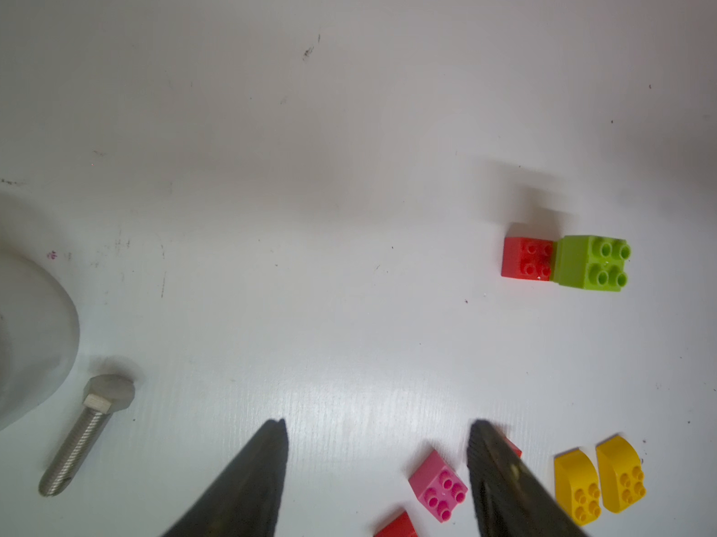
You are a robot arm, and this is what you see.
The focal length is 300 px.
[INFO] the small red plastic brick @ (526, 252) camera depth: 242mm
[INFO] finger alignment to the yellow brick @ (577, 492): 179mm right, 206mm down
[INFO] side offset from the fingertips to the bolt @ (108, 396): 151mm left
[INFO] remaining stroke from the fingertips to the yellow brick @ (577, 492): 94mm
[INFO] the green brick @ (590, 258) left/right of gripper: right
[INFO] end effector lateral offset to the small red plastic brick @ (526, 252): 118mm right
[INFO] the bolt forward separation from fingertips along the gripper's pointing direction: 59mm
[INFO] the green brick @ (590, 258) ahead of fingertips along the gripper's axis: 136mm
